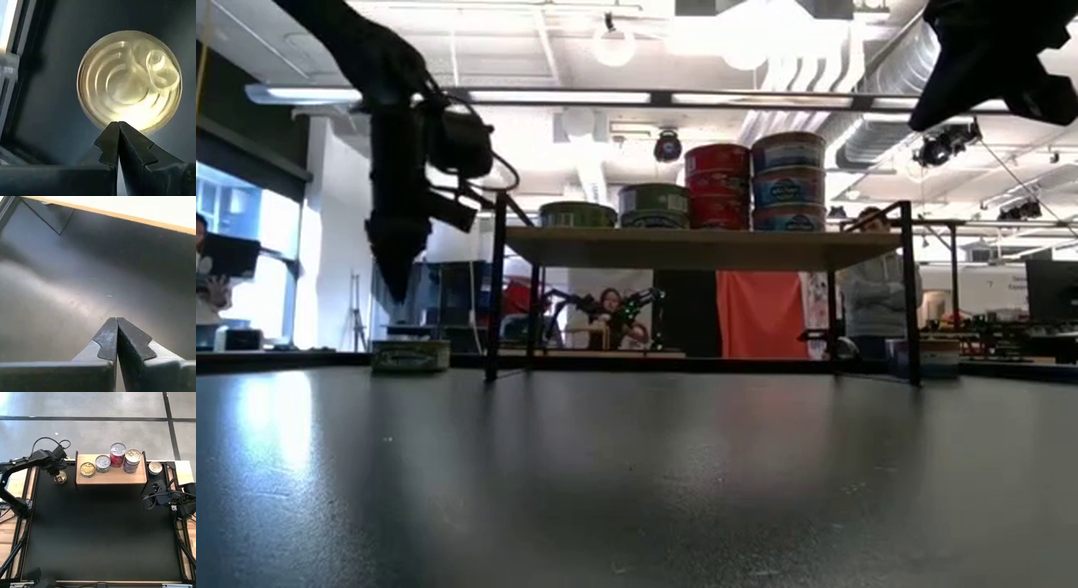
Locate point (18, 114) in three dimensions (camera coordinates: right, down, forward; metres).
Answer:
(-0.104, 0.021, 0.233)

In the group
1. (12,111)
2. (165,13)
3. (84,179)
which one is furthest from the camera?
(12,111)

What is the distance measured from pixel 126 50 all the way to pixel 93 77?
0.091 feet

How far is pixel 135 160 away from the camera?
0.219ft

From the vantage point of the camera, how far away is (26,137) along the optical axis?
0.788ft

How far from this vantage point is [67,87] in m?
0.203

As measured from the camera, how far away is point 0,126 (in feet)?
0.762

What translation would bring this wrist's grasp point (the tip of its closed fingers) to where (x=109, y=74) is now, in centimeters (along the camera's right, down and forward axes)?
(-0.6, -3.6, 0.9)

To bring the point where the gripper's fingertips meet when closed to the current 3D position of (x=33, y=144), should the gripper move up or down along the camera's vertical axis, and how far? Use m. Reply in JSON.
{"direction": "down", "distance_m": 0.043}

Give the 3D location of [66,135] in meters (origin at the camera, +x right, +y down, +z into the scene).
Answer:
(-0.039, 0.046, 0.221)

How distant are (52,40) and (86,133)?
0.112 metres

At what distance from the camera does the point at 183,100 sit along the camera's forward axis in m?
0.170

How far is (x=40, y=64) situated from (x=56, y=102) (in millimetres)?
48

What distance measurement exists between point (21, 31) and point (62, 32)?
0.041m

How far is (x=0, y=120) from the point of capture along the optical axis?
229mm

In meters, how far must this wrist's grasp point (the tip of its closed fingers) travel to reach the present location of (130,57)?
0.048

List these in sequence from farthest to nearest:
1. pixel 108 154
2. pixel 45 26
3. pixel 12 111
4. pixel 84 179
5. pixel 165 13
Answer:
pixel 12 111 > pixel 45 26 > pixel 165 13 > pixel 108 154 > pixel 84 179

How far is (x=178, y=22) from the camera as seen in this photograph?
15.4 cm

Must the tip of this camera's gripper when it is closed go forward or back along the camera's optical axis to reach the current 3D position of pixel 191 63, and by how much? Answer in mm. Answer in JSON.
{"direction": "forward", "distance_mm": 51}

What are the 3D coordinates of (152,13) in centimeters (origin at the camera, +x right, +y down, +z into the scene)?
(4.9, -7.6, 15.9)

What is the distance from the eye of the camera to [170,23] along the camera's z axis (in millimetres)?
156

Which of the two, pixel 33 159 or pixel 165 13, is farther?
pixel 33 159

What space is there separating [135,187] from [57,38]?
0.552 feet

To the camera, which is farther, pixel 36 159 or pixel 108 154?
pixel 36 159

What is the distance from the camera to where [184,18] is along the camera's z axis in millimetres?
152

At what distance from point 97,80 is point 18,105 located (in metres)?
0.152

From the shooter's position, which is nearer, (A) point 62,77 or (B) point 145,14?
(B) point 145,14
